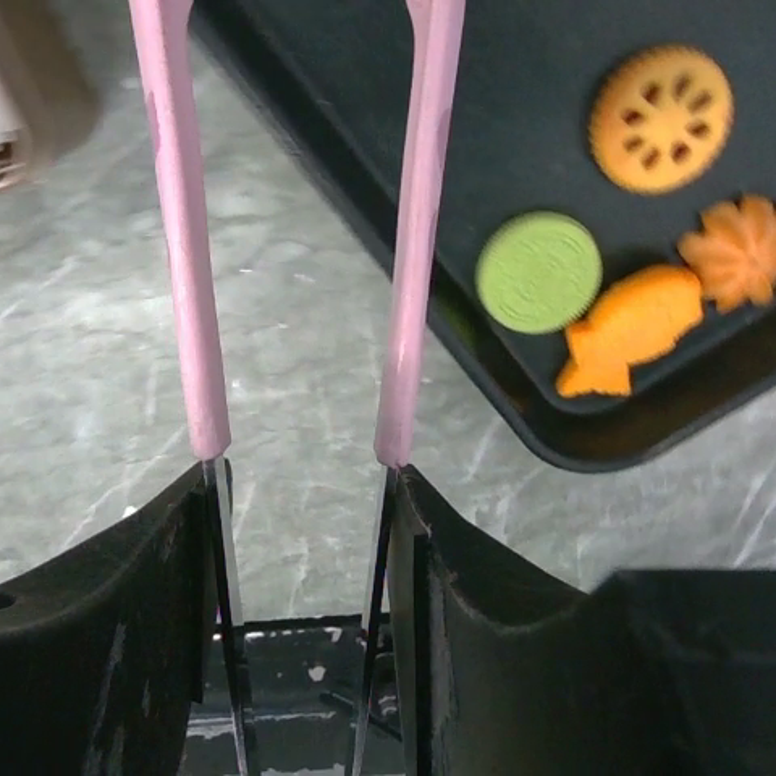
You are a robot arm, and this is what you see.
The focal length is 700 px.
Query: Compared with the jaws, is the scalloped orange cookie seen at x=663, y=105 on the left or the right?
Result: right
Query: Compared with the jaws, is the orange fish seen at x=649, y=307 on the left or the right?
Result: right
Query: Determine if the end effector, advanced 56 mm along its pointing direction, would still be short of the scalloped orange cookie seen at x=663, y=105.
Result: yes
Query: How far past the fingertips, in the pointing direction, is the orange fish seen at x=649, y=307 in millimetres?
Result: 100 mm
